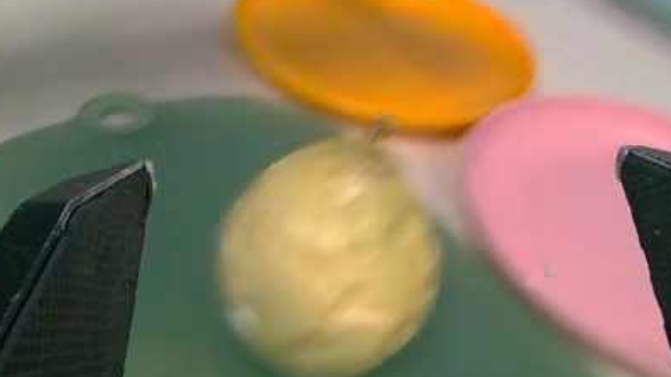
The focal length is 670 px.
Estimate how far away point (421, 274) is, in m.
0.217
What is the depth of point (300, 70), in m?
0.407
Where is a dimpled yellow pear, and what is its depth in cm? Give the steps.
Location: (330, 247)
Opposite edges: (264, 171), (387, 357)
Apparent span = √((387 − 264)² + (357 − 171)²) = 223 px
Physical span ≈ 7.3 cm
Depth = focal length × physical span / apparent span = 670 × 7.3 / 223 = 21.9 cm
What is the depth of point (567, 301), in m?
0.275
